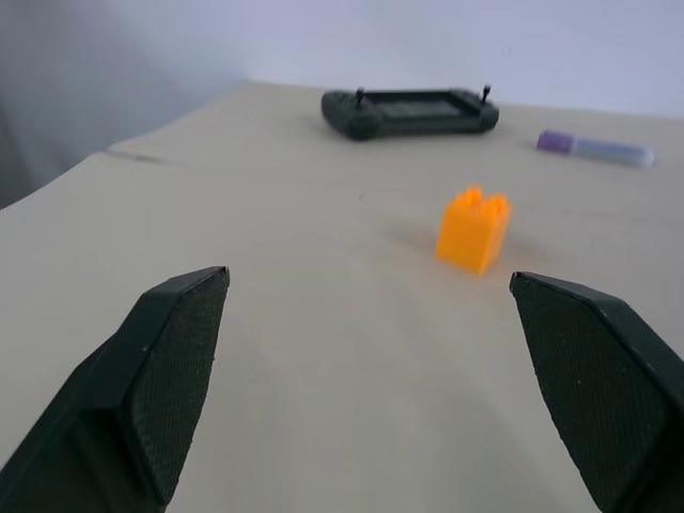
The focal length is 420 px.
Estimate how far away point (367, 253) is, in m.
0.26
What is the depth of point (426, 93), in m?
0.54
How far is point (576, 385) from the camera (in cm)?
7.5
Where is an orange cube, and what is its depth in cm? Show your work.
Location: (473, 227)
Edge pixels: (441, 221), (504, 238)
Apparent size = sqrt((504 - 441)^2 + (238 - 221)^2) = 65 px
Real size: about 4.2 cm
Depth = focal length * real size / apparent size = 420 * 4.2 / 65 = 27.1 cm
